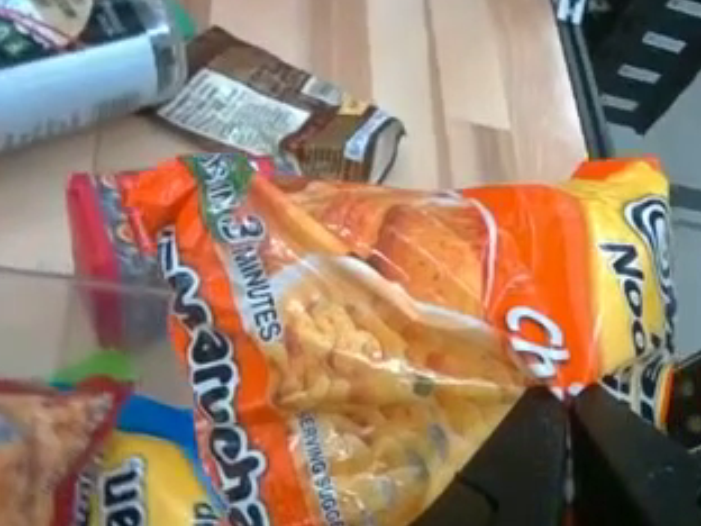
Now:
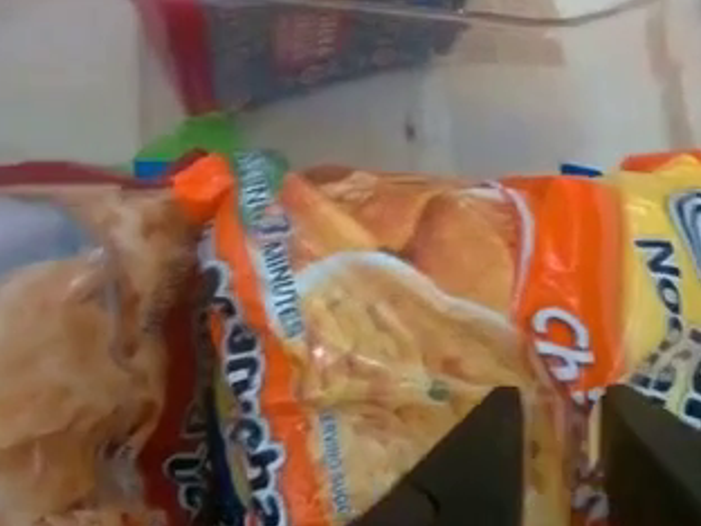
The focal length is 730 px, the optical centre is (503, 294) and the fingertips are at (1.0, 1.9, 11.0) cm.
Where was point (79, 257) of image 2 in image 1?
[10, 443]
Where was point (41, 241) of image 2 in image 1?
out of view
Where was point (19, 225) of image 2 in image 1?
out of view
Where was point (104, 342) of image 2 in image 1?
[15, 498]
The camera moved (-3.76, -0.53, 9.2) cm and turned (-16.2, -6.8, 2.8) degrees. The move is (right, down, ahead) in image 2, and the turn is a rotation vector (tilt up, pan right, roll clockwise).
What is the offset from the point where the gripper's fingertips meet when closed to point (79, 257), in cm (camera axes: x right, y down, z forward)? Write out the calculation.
Match in image 1: (10, 443)
Lens distortion: small
Corrected for the turn = (10, 443) rotated by (16.2, 6.8, -2.8) degrees = (138, 251)
Shift in x = 138 - 79 = 59 px
Pixels from centre = 138 - 503 = -365 px
Depth = (focal length · move right - pixels from centre · move ahead) / shift = (730 · (-3.76) - (-365) · 9.2) / 59 = (-2744.8 - (-3358)) / 59 = 613.2 / 59 = 10.4 cm
Right of the camera = (x - centre x) · depth / focal length = (79 - 503) · 10.4 / 730 = -6.0 cm
Down from the camera = (y - centre y) · depth / focal length = (257 - 294) · 10.4 / 730 = -0.5 cm
From the fingertips = (right, down, depth) - fingertips = (-6.0, -0.5, 10.4) - (1.0, 1.9, 11.0) = (-7.0, -2.4, -0.6) cm
Between the fingers? no
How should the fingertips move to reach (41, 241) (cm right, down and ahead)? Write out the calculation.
Match in image 1: out of view, so can't triangulate
Depth by eye ≈ 11.1 cm
Right of the camera = (x - centre x) · depth / focal length = (41 - 503) · 11.1 / 730 = -7.0 cm
Down from the camera = (y - centre y) · depth / focal length = (241 - 294) · 11.1 / 730 = -0.8 cm
From the fingertips = (right, down, depth) - fingertips = (-7.0, -0.8, 11.1) - (1.0, 1.9, 11.0) = (-8.0, -2.7, 0.1) cm
Between the fingers? no
